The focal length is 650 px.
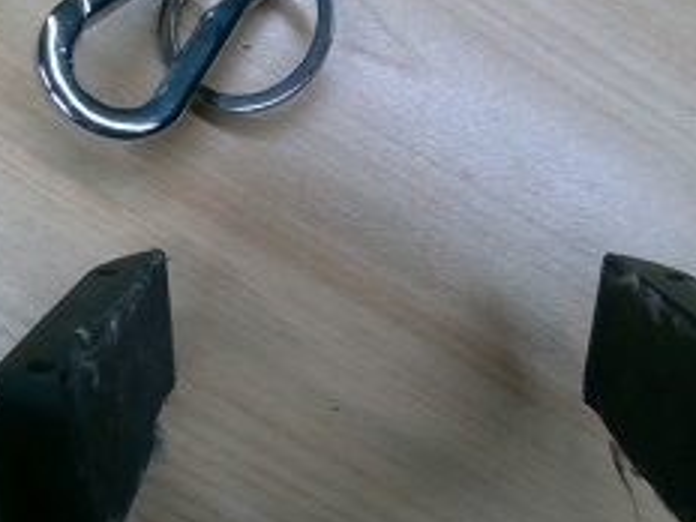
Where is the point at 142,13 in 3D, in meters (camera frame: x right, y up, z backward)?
(-0.035, 0.043, -0.112)

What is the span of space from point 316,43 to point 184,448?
71 mm

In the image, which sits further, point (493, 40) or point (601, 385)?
point (493, 40)

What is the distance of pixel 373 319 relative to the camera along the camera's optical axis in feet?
0.369

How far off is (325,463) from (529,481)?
0.036 meters

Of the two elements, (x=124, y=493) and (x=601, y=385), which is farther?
(x=601, y=385)

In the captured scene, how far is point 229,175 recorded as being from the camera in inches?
4.38

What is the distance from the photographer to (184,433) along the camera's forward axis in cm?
10.6

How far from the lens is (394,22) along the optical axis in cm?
11.8

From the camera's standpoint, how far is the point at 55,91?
9.4 cm

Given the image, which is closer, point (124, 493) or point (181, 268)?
point (124, 493)

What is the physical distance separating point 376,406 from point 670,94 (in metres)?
0.080

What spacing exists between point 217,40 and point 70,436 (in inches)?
2.67

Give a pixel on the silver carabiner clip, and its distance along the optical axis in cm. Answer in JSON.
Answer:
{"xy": [142, 40], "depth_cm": 11.1}

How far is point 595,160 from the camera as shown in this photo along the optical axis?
12.1 centimetres

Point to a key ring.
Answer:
(271, 28)

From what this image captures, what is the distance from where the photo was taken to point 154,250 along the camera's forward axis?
0.100 metres

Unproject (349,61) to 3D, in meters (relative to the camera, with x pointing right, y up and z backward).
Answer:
(0.000, 0.035, -0.116)

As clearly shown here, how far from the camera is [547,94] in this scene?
4.76 inches
